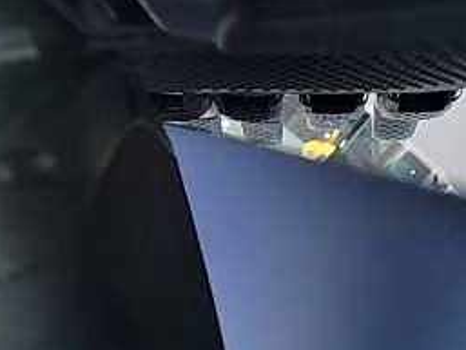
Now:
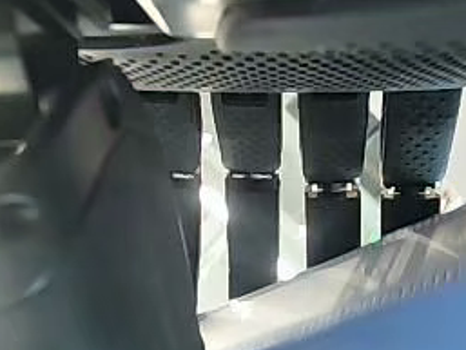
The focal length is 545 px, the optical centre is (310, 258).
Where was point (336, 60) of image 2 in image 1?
on the gripper
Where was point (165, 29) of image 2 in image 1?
on the gripper
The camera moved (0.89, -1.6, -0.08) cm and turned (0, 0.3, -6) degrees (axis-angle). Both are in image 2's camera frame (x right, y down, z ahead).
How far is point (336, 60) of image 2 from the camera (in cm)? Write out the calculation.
In image 1: it moves with the camera, so can't triangulate
Depth by eye ≈ 7.6 cm
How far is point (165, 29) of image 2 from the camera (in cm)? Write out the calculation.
In image 1: it moves with the camera, so can't triangulate
Depth by eye ≈ 6.5 cm
